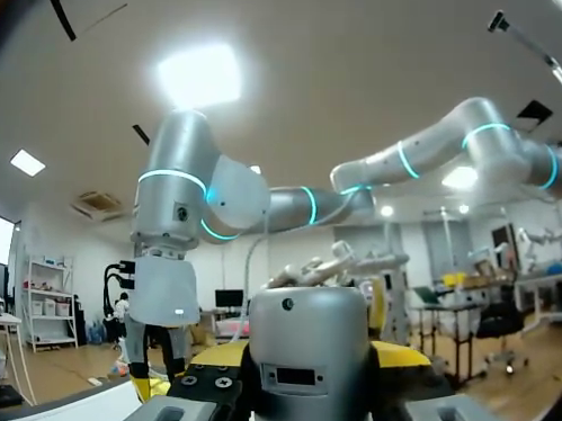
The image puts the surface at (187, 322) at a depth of 0.2 m.
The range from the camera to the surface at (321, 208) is 0.5 m.
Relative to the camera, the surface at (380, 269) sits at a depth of 1.8 m.
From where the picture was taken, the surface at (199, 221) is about 0.3 m away.
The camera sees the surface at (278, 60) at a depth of 1.7 m.
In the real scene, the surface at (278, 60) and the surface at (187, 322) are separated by 2.0 m, point to point.
